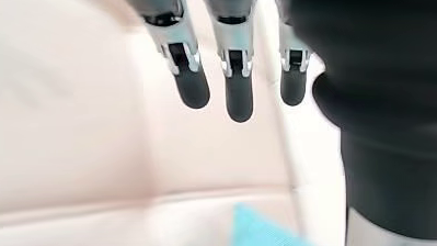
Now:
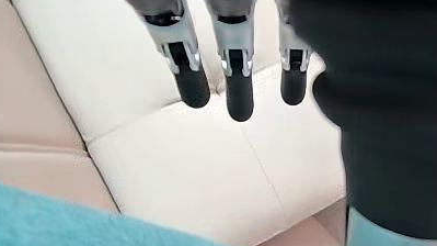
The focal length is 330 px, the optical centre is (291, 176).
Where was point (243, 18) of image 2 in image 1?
on the gripper
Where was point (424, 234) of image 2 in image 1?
on the gripper
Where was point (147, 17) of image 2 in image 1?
on the gripper
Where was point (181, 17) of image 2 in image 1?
on the gripper
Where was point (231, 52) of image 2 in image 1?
on the gripper
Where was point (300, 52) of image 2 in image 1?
on the gripper
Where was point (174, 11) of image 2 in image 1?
on the gripper
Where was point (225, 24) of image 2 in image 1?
on the gripper
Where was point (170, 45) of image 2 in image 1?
on the gripper
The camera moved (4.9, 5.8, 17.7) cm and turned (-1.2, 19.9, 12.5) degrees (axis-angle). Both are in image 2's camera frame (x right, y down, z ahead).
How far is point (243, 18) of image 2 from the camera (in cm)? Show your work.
In image 1: it moves with the camera, so can't triangulate
Depth ≈ 12.4 cm
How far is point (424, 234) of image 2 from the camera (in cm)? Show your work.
In image 1: it moves with the camera, so can't triangulate
Depth ≈ 6.1 cm
